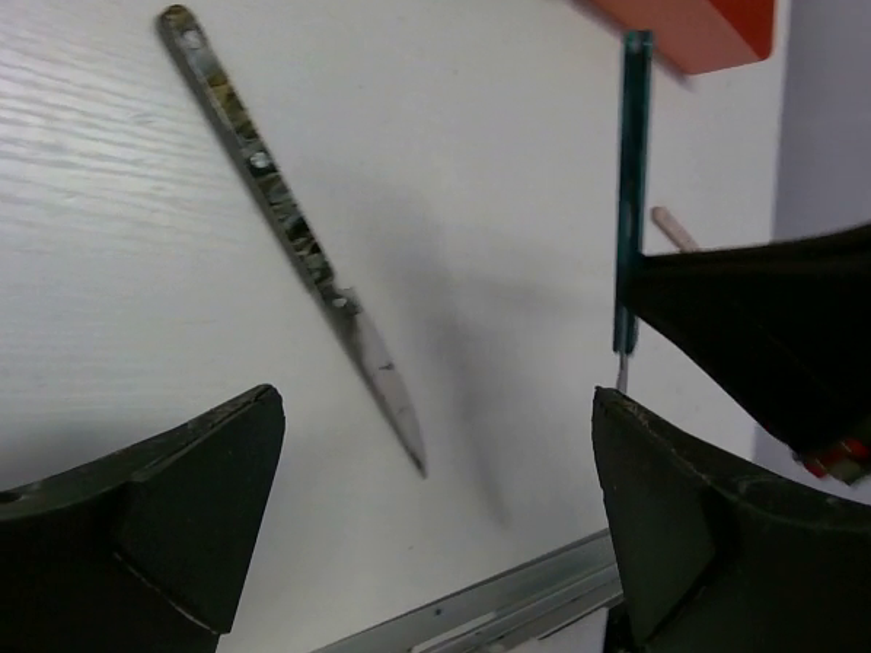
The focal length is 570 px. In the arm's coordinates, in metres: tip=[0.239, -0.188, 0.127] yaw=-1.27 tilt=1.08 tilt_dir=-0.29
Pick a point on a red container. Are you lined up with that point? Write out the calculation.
Red container: at (685, 16)
Spot straight below the gripper: (237, 363)
Offset right in the picture ~ 0.301 m
Offset up in the picture ~ 0.221 m
Picture right, in the arm's axes = (cos(yaw), sin(yaw)) = (cos(-1.27), sin(-1.27)) = (0.296, -0.955)
Picture up, in the arm's axes = (-sin(yaw), cos(yaw)) = (0.955, 0.296)
Move = offset right * picture right + offset up * picture up = 0.301 * (0.296, -0.955) + 0.221 * (0.955, 0.296) = (0.300, -0.222) m
Target = tip + move = (0.239, -0.188) + (0.300, -0.222) = (0.539, -0.410) m
Length of the move = sqrt(0.300**2 + (-0.222)**2) = 0.373 m
Lined up (within 0.02 m)? 0.373 >= 0.02, so no
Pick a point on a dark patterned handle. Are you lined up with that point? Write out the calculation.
Dark patterned handle: at (270, 198)
Spot straight below the gripper: (237, 363)
Offset right in the picture ~ 0.012 m
Offset up in the picture ~ 0.066 m
Picture right, in the arm's axes = (cos(yaw), sin(yaw)) = (cos(-1.27), sin(-1.27)) = (0.296, -0.955)
Picture up, in the arm's axes = (-sin(yaw), cos(yaw)) = (0.955, 0.296)
Move = offset right * picture right + offset up * picture up = 0.012 * (0.296, -0.955) + 0.066 * (0.955, 0.296) = (0.067, 0.008) m
Target = tip + move = (0.239, -0.188) + (0.067, 0.008) = (0.306, -0.180) m
Length of the move = sqrt(0.067**2 + 0.008**2) = 0.067 m
Lined up (within 0.02 m)? 0.067 >= 0.02, so no
